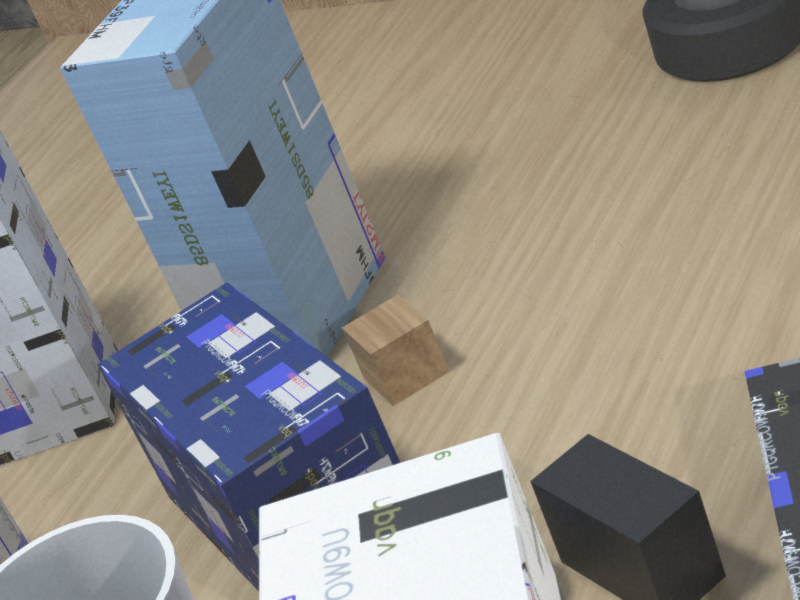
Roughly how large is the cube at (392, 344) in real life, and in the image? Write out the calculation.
True size ≈ 4.2 cm
Edges: (372, 309), (419, 389)
Size in the image = √((419 − 372)² + (389 − 309)²) = 93 px
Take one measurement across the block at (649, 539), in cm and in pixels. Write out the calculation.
True size ≈ 7.7 cm
Edges: (532, 479), (723, 577)
Size in the image = √((723 − 532)² + (577 − 479)²) = 215 px
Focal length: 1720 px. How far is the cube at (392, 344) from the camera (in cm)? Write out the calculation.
Distance = focal length × true size ÷ size in the image = 1720 × 4.2 ÷ 93 = 77.7 cm
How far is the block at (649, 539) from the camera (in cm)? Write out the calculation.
Distance = focal length × true size ÷ size in the image = 1720 × 7.7 ÷ 215 = 61.6 cm
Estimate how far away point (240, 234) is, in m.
0.769
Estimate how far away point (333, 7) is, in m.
1.152
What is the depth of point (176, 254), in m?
0.792
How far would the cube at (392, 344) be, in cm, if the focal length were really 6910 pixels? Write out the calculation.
Distance = focal length × true size ÷ size in the image = 6910 × 4.2 ÷ 93 = 312.1 cm
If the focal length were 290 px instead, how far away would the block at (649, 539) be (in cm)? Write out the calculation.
Distance = focal length × true size ÷ size in the image = 290 × 7.7 ÷ 215 = 10.4 cm
